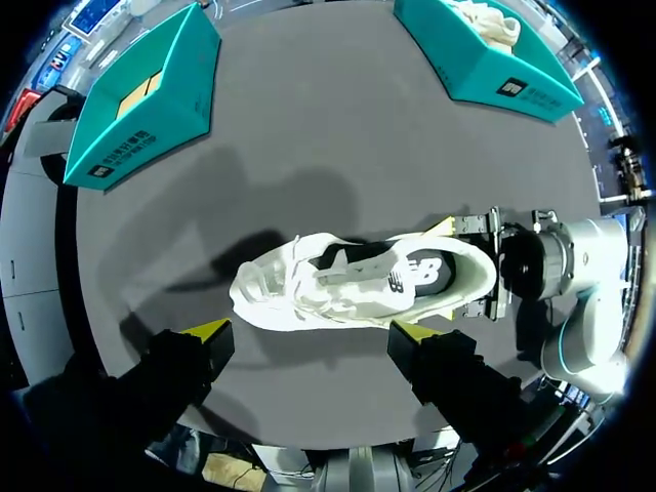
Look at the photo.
camera depth of the spot at (342,183) ... 27.5 centimetres
the spot at (214,201) → the spot at (483,127) length ... 45.6 centimetres
which farther the spot at (483,127) vs the spot at (162,100) ... the spot at (483,127)
camera range to the spot at (366,228) ... 27.4 centimetres
the spot at (327,80) camera range ... 27.2 centimetres
the spot at (214,201) observed depth ... 29.2 centimetres
